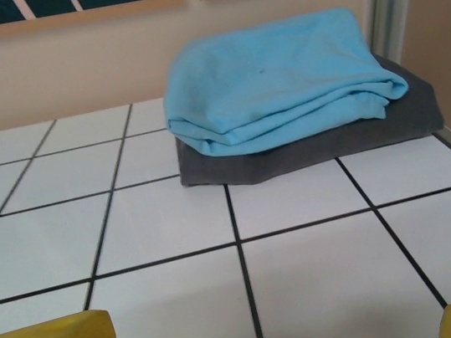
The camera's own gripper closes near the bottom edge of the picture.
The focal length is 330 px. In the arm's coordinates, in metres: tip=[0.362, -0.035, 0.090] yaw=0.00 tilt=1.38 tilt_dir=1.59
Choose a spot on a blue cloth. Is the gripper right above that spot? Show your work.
Blue cloth: pixel (261, 88)
Spot straight below the gripper: below the image
Gap right in the image ≈ -0.009 m
Gap up in the image ≈ 0.230 m
Image right, in the arm's axes = (cos(yaw), sin(yaw)) = (cos(0.00), sin(0.00)) = (1.000, 0.000)
Image up, in the arm's axes = (-sin(yaw), cos(yaw)) = (0.000, 1.000)
Move = gap right · image right + gap up · image up = -0.009 · (1.000, 0.000) + 0.230 · (0.000, 1.000) = (-0.009, 0.230) m
New position = tip + move = (0.362, -0.035) + (-0.009, 0.230) = (0.353, 0.195) m
Distance to move = √((-0.009)² + 0.230²) = 0.230 m
Lined up (within 0.02 m)? 0.230 ≥ 0.02, so no
